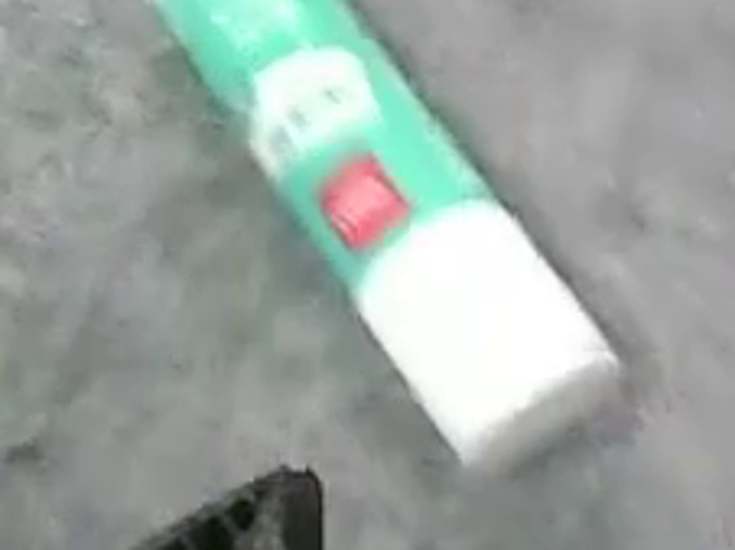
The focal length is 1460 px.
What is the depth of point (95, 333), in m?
0.171
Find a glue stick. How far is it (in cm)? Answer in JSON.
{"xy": [362, 200], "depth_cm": 16.0}
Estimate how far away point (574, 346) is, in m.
0.155
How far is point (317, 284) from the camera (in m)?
0.174
